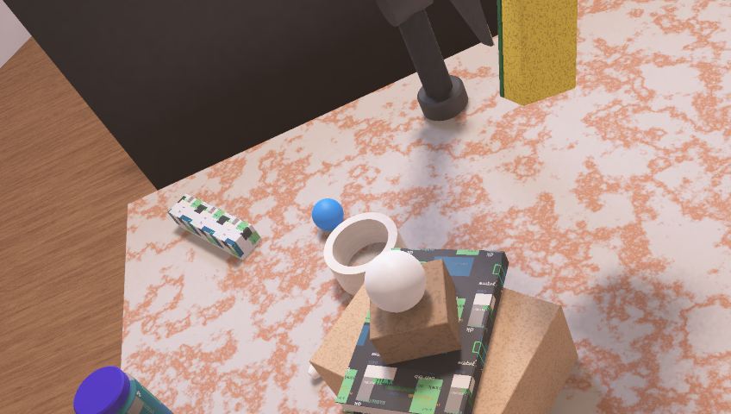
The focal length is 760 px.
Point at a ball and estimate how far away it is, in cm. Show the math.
Position in the image: (395, 281)
Edge pixels: (395, 250), (395, 311)
Size in pixels = 311 - 250 = 61 px
Physical size ≈ 5.5 cm
Depth = focal length * physical size / size in pixels = 760 * 5.5 / 61 = 68.5 cm
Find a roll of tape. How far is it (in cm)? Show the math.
Position in the image: (355, 241)
Edge pixels: (332, 272), (391, 220)
Size in pixels = sqrt((391 - 332)^2 + (272 - 220)^2) = 79 px
Physical size ≈ 9.9 cm
Depth = focal length * physical size / size in pixels = 760 * 9.9 / 79 = 95.2 cm
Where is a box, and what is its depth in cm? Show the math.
Position in the image: (215, 226)
Edge pixels: (207, 240), (223, 210)
Size in pixels = sqrt((223 - 207)^2 + (240 - 210)^2) = 34 px
Physical size ≈ 4.9 cm
Depth = focal length * physical size / size in pixels = 760 * 4.9 / 34 = 109.5 cm
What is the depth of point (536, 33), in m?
0.693
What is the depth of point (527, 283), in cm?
87.7
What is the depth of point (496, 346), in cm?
72.3
